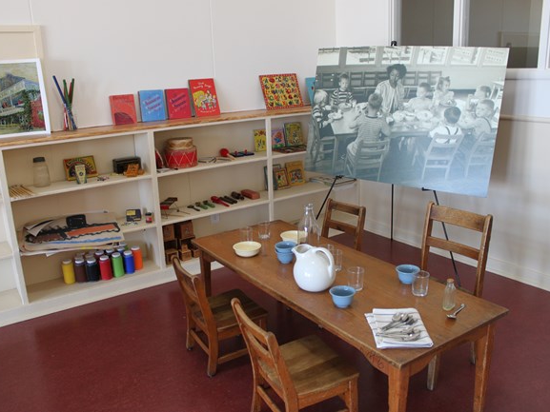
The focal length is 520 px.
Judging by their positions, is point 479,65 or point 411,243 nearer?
point 479,65

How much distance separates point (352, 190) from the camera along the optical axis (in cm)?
511

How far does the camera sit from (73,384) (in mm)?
2776

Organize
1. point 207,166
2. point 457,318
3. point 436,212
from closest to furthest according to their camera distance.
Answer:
point 457,318, point 436,212, point 207,166

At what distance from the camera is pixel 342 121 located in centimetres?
396

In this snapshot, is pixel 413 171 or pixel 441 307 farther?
pixel 413 171

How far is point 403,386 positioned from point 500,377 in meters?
1.15

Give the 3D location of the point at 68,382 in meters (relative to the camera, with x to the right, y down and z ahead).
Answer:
(-1.12, 0.96, 2.80)

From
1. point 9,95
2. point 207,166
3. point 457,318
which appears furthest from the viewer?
point 207,166

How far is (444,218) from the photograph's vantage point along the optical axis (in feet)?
9.24

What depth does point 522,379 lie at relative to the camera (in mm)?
2686

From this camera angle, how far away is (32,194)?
3.37 meters

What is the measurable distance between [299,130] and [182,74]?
1239mm

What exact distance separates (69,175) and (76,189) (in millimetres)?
198

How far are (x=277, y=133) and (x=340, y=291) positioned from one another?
2705 millimetres

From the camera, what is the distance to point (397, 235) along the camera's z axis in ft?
15.6

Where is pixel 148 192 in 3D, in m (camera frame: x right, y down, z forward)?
(-0.97, -0.10, 3.95)

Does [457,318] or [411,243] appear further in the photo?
[411,243]

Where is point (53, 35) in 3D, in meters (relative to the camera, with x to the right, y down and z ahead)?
(-1.54, -1.18, 3.57)

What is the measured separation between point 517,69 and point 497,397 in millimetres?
2205

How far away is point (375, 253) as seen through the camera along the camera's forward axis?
445cm

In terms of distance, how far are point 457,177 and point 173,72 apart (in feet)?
7.53

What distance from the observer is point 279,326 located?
10.7 ft
